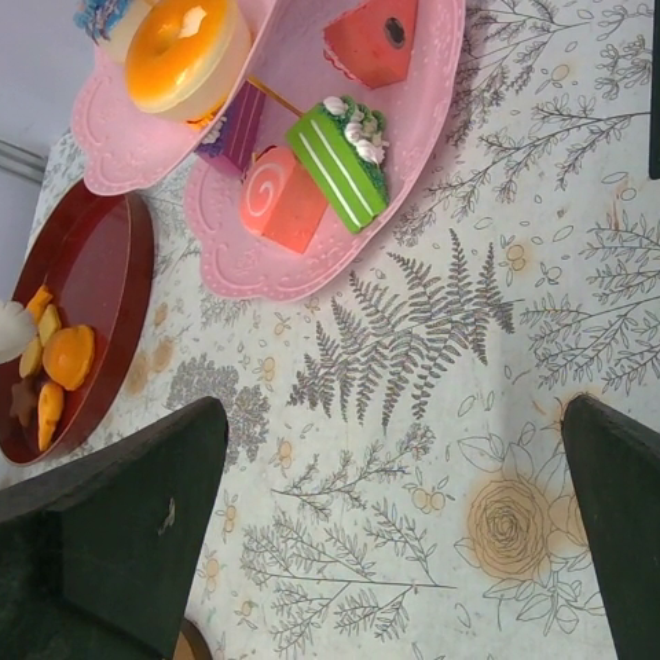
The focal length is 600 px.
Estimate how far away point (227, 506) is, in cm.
37.7
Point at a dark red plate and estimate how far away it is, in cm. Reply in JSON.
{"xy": [90, 257], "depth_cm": 63.2}
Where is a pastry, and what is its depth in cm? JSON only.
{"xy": [337, 134], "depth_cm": 33.4}
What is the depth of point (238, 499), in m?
0.372
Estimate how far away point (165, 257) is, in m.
0.515
